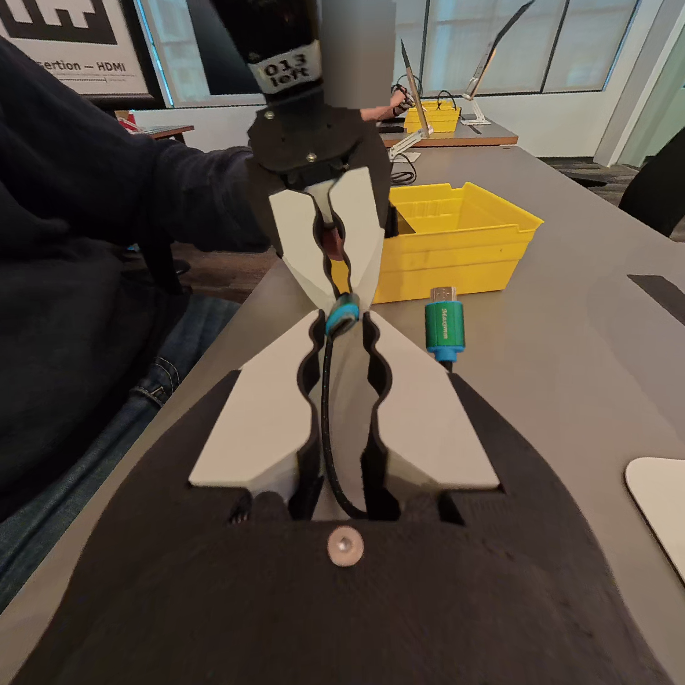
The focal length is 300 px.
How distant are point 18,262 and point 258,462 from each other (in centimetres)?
32.4

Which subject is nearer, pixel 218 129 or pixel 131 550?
pixel 131 550

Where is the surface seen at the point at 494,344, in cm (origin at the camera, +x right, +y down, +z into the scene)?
(18.1, 0.3, 35.0)

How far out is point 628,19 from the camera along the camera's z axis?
335.1cm

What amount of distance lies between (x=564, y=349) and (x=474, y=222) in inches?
10.49

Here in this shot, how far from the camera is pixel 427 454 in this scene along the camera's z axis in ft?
0.227

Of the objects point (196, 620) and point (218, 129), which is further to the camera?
point (218, 129)

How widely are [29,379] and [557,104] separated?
5.646 m

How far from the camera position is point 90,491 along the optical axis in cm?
25.3

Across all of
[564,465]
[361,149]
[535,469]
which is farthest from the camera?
[564,465]

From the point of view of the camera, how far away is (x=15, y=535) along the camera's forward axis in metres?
0.227

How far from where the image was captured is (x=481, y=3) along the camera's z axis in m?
3.441

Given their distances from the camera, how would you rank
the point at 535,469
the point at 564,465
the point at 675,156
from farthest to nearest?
1. the point at 675,156
2. the point at 564,465
3. the point at 535,469

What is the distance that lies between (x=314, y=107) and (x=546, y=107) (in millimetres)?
5416

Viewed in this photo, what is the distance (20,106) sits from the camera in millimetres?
264

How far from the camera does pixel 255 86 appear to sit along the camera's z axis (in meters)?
3.017

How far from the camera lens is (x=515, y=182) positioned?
0.919 m

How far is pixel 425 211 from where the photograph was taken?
53.2cm

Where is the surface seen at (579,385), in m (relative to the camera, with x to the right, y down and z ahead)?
(0.241, 0.044, 0.298)

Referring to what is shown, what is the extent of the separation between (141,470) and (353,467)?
20.0cm

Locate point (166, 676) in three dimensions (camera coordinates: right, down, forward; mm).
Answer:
(-22, 42, 37)

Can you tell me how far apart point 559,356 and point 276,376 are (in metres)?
0.357
